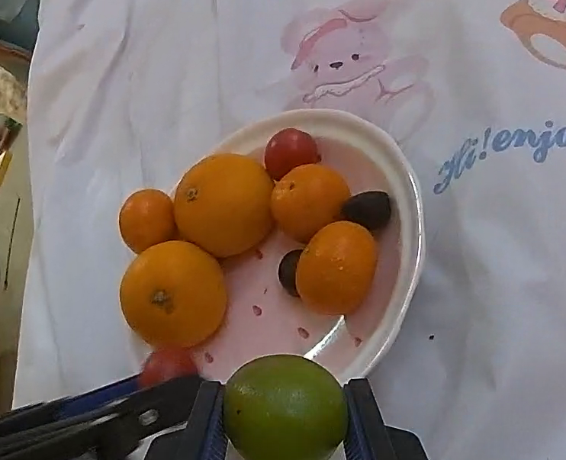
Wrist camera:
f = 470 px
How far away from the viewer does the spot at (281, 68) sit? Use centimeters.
About 33.7 cm

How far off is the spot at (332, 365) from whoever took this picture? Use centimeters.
About 22.0 cm

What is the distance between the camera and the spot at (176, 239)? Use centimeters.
About 28.7 cm

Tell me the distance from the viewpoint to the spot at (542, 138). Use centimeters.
About 19.7 cm

